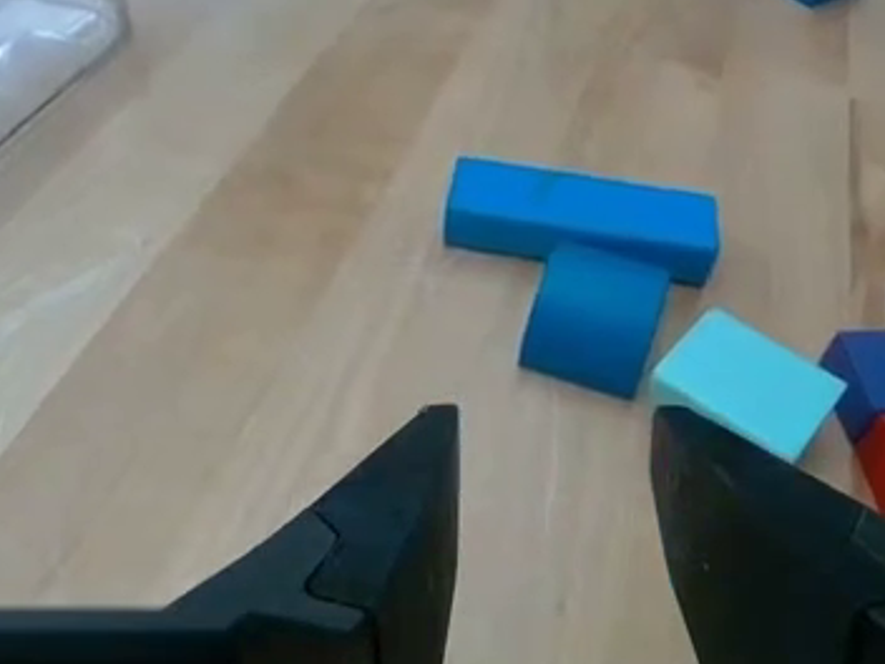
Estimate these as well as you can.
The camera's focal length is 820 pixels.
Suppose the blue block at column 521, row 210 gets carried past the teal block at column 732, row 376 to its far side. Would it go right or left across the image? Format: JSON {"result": "right"}
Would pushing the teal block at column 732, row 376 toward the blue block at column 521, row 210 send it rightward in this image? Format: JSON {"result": "no"}
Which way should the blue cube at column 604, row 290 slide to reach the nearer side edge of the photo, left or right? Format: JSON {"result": "right"}
